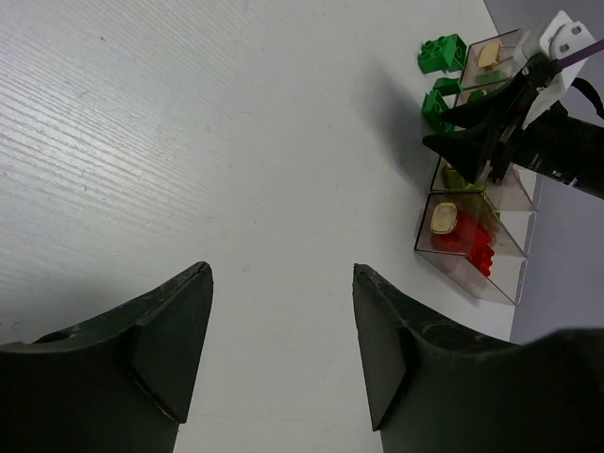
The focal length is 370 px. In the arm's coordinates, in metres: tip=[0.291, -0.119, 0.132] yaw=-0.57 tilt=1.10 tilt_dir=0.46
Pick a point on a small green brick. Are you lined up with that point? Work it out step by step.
Small green brick: at (447, 87)
Going straight down, the gripper lands at: (153, 253)
Gap right in the picture ≈ 0.347 m
Gap up in the picture ≈ 0.185 m
Picture right, in the arm's axes = (cos(yaw), sin(yaw)) = (cos(-0.57), sin(-0.57)) = (0.842, -0.540)
Picture up, in the arm's axes = (-sin(yaw), cos(yaw)) = (0.540, 0.842)
Move = gap right × picture right + gap up × picture up = 0.347 × (0.842, -0.540) + 0.185 × (0.540, 0.842) = (0.392, -0.032) m
New position = tip + move = (0.291, -0.119) + (0.392, -0.032) = (0.683, -0.151) m
Distance to move = √(0.392² + (-0.032)²) = 0.393 m
Lined up (within 0.02 m)? 0.393 ≥ 0.02, so no
